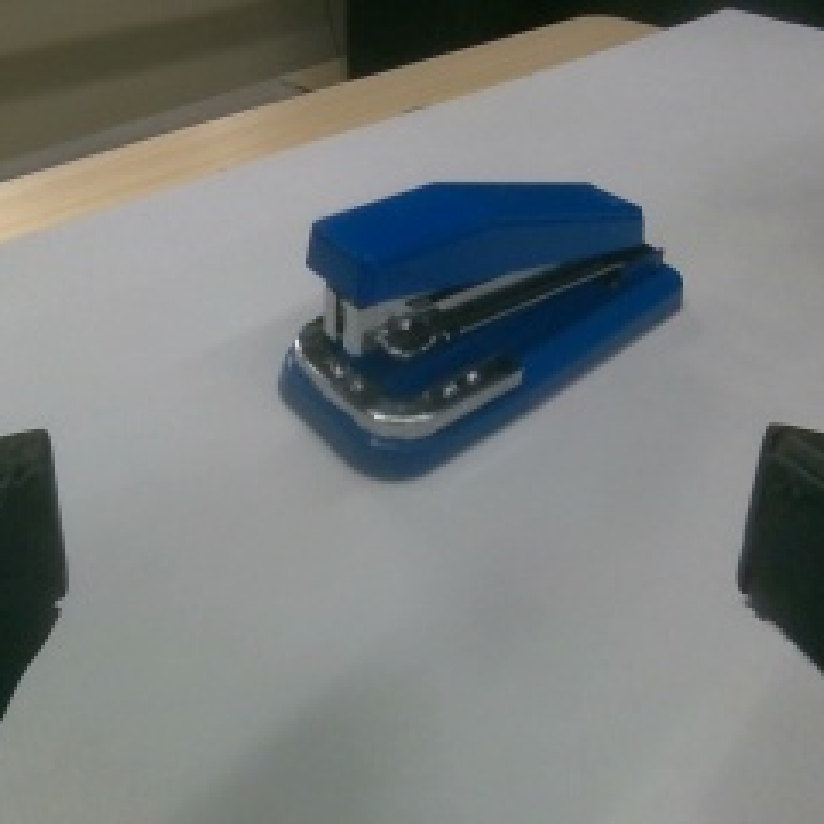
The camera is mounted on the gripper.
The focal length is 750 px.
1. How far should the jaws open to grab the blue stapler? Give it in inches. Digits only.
2.6
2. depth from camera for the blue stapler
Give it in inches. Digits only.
8.2
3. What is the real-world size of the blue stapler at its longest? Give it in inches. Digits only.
4.5
